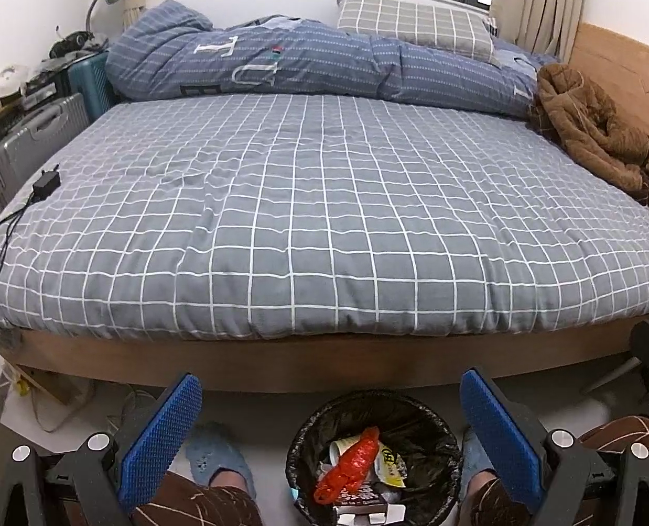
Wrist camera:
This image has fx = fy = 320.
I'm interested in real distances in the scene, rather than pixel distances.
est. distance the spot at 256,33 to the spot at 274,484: 131.0 cm
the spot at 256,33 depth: 86.5 cm
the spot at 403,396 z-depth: 52.1 cm
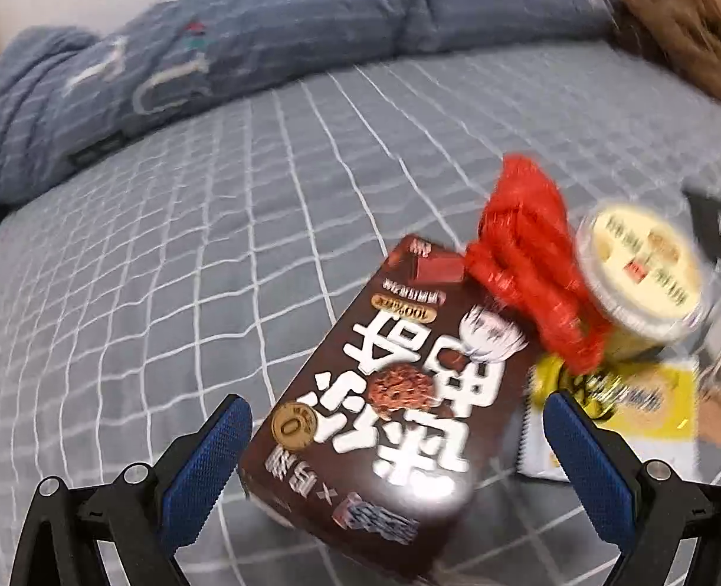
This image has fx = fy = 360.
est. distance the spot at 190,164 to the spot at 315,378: 41.3 cm
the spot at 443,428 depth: 13.6 cm
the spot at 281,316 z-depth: 24.1 cm
